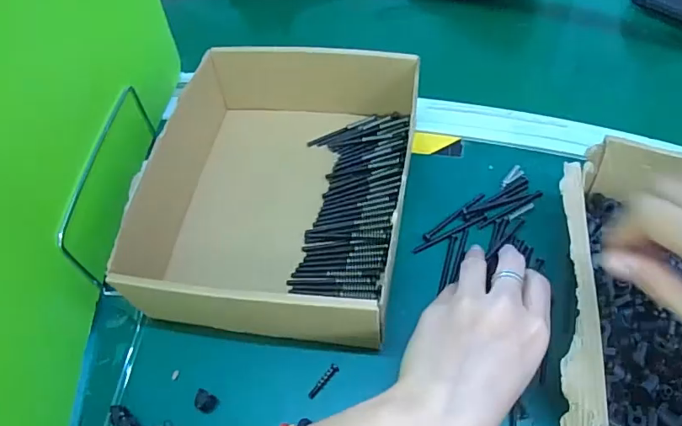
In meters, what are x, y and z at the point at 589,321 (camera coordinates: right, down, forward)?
(0.144, 0.060, 0.270)

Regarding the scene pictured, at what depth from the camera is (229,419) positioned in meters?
0.310

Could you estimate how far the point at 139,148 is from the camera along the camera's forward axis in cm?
41.6

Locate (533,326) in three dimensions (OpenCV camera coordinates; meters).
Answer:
(0.100, 0.058, 0.252)

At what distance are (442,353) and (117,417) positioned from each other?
0.731ft

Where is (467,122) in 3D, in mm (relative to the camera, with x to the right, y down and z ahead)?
(104, -79, 427)

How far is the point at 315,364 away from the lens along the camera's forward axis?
0.326 m

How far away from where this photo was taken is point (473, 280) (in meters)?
0.289

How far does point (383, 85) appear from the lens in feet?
1.440

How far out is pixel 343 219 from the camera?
1.240 feet

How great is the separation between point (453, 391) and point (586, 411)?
0.081 meters

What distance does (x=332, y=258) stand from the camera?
1.181 feet

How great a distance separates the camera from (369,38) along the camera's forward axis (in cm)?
68.1

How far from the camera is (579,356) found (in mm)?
259
